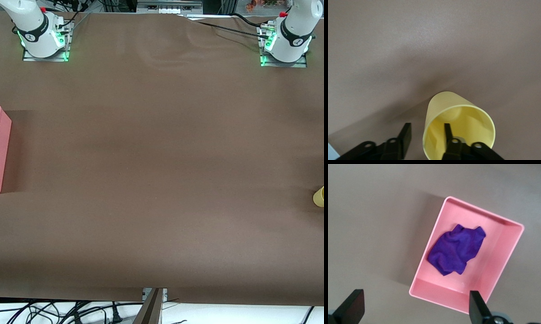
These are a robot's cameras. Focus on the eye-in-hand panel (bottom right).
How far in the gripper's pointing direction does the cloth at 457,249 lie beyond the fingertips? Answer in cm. 40.9 cm.
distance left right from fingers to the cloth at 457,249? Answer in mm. 101 mm right.
